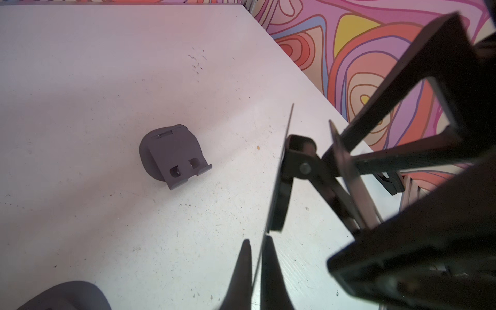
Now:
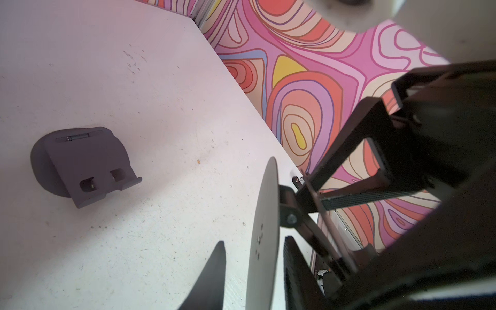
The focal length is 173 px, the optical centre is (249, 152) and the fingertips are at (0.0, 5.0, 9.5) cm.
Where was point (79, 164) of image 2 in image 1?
[168, 156]
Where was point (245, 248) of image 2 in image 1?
[309, 232]
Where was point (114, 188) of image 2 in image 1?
[193, 174]
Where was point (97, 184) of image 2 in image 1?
[181, 171]
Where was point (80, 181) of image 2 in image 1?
[170, 169]
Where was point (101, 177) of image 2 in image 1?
[183, 165]
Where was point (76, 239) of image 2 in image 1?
[172, 213]
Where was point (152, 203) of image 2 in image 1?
[221, 186]
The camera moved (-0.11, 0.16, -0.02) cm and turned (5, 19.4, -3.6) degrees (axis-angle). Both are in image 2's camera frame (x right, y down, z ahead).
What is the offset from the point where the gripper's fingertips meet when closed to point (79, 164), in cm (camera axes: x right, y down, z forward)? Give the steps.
Match in image 1: (168, 156)
Lens distortion: small
With the camera's turn undone = (168, 156) rotated by (-5, -19.4, 3.6) degrees = (78, 166)
Disparity in y = 166 - 164 = 2 px, too small to triangulate
Estimated depth ≈ 18.8 cm
Right of the camera = (x - centre x) * depth / focal length = (79 - 249) * 18.8 / 173 = -18.5 cm
Down from the camera = (y - centre y) * depth / focal length = (164 - 152) * 18.8 / 173 = 1.3 cm
From the fingertips = (right, down, depth) - fingertips = (-18.5, 1.3, 18.8) - (0.0, 5.0, 9.5) = (-18.5, -3.7, 9.3) cm
Between the fingers? no
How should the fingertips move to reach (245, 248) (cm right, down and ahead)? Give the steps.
Match in image 1: (309, 232)
Lens distortion: small
With the camera's turn undone = (309, 232) rotated by (-5, -19.4, 3.6) degrees = (244, 248)
Disparity in x = 244 - 245 = -1 px, too small to triangulate
Estimated depth ≈ 29.8 cm
Right of the camera ≈ -0.6 cm
Down from the camera ≈ 15.4 cm
From the fingertips = (right, down, depth) - fingertips = (-0.6, 15.4, 29.8) - (0.0, 5.0, 9.5) = (-0.6, 10.4, 20.3) cm
Between the fingers? no
